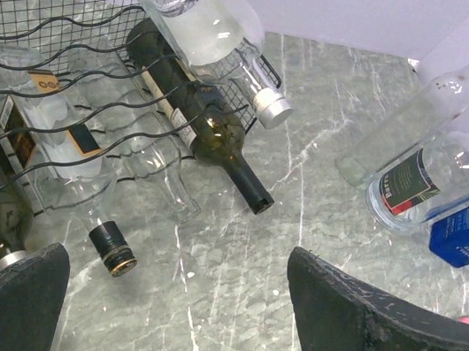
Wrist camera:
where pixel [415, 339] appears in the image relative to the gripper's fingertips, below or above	below
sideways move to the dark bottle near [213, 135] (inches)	1.1 to the right
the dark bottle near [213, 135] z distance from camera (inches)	18.3
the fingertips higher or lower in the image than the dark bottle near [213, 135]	lower
